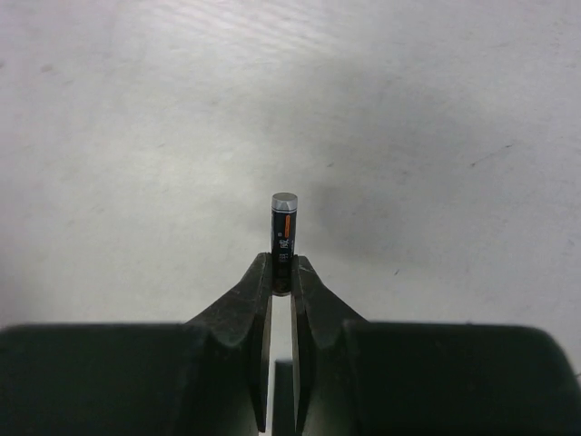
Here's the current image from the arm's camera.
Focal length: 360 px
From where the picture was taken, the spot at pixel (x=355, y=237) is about 7.5 inches away.
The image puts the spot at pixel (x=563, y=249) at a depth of 7.4 inches.
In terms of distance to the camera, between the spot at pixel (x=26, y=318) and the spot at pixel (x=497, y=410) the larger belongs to the spot at pixel (x=26, y=318).
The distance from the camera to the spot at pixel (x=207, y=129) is 6.9 inches.
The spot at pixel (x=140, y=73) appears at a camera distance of 6.5 inches.
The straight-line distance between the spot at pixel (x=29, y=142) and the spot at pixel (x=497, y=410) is 8.6 inches.
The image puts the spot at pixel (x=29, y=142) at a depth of 7.1 inches.
